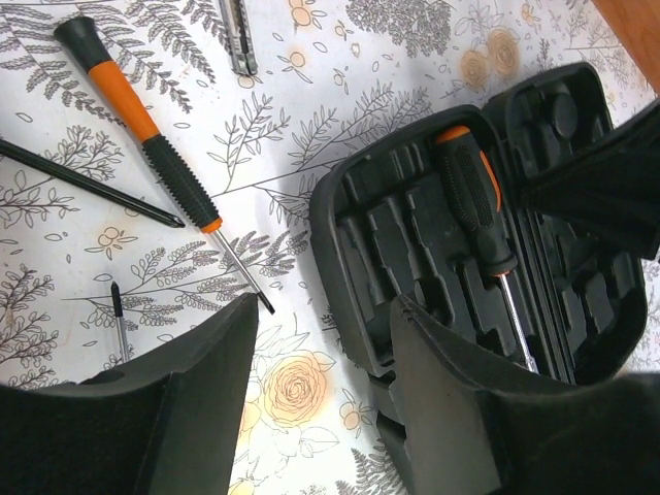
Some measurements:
> How close are the fingertips to the tool case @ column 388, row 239, distance-wise?
My estimate: 7.6cm.
> What is the depth gap between the gripper fingertips and the screwdriver @ column 76, row 33, along the approach direction only?
Roughly 7.8cm ahead of the tips.
> Give me the side offset to the screwdriver @ column 76, row 33, measured from the fingertips.
Roughly 9.2cm left for the screwdriver @ column 76, row 33.
